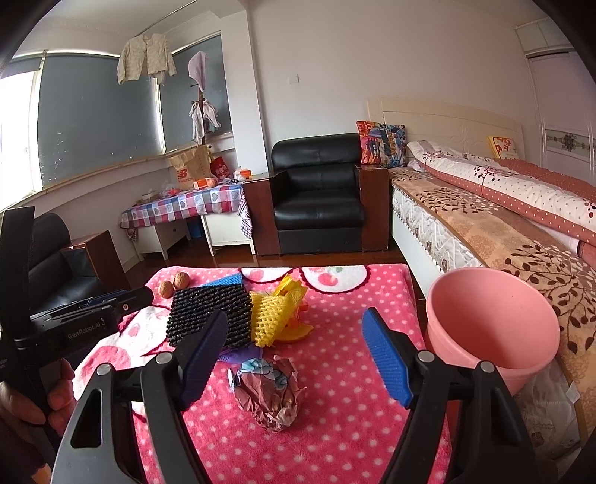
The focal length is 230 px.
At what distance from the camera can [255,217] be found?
1463 millimetres

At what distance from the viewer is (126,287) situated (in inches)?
39.83

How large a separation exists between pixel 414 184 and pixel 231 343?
1.125 m

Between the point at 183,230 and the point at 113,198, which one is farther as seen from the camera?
the point at 183,230

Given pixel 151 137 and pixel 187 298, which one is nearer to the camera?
pixel 187 298

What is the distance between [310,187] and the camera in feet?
5.597

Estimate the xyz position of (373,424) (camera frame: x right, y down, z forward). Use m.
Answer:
(0.071, 0.159, 0.159)

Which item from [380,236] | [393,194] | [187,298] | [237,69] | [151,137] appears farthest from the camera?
[151,137]

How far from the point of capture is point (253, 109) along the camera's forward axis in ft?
5.545

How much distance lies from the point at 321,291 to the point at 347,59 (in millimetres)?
2070

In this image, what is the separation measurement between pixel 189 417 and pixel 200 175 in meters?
1.937

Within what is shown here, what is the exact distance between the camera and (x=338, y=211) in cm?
135.1

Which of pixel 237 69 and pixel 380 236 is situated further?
pixel 237 69

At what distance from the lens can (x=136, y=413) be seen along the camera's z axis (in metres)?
0.169

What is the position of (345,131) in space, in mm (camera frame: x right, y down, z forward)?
(411, -1018, 1720)

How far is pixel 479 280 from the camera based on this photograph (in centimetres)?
28.3

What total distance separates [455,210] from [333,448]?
749 mm

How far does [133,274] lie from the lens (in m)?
1.619

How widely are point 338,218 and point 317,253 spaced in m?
0.278

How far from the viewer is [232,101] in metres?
1.670

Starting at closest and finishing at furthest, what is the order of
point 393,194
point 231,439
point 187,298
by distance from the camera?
point 231,439 → point 187,298 → point 393,194

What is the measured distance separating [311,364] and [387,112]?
193.0cm

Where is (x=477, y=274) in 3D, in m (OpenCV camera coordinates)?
(0.295, 0.036, 0.287)
